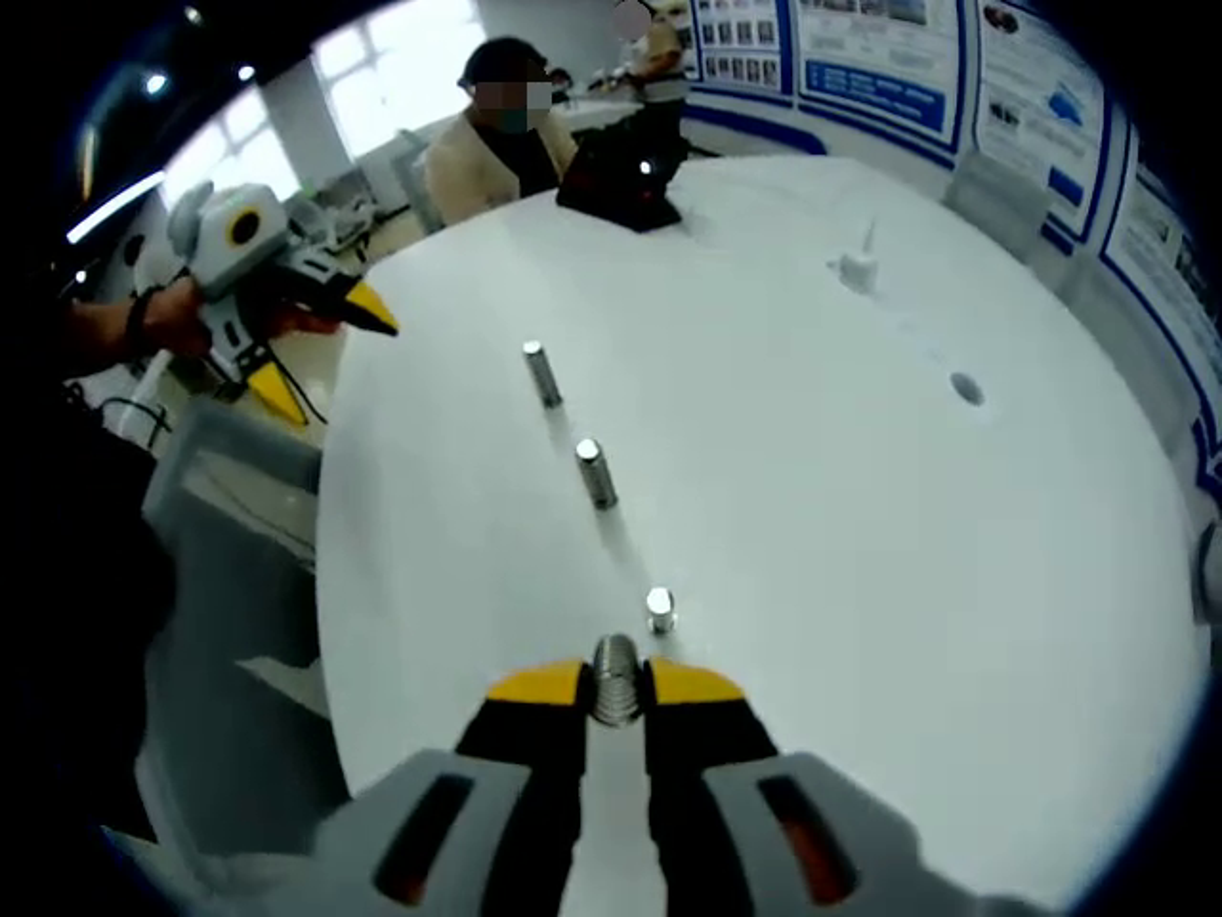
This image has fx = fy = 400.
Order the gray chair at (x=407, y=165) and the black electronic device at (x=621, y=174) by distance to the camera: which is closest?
black electronic device
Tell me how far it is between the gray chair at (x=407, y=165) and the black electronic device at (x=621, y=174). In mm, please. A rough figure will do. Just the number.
889
